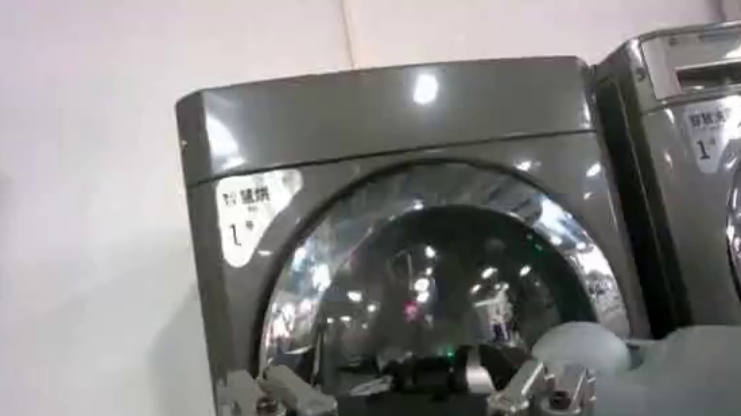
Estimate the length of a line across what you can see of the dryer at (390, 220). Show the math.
Actual size: about 63.2 cm
Endpoints: (197, 265), (607, 171)
Apparent size = sqrt((607 - 197)^2 + (265 - 171)^2) = 421 px
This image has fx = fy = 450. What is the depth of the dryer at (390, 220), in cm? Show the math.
Distance = focal length * actual size / apparent size = 450 * 63.2 / 421 = 67.6 cm
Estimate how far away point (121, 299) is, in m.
1.225
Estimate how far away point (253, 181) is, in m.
0.608
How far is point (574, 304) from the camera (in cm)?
64.5
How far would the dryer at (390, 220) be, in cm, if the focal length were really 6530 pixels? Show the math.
Distance = focal length * actual size / apparent size = 6530 * 63.2 / 421 = 980.3 cm
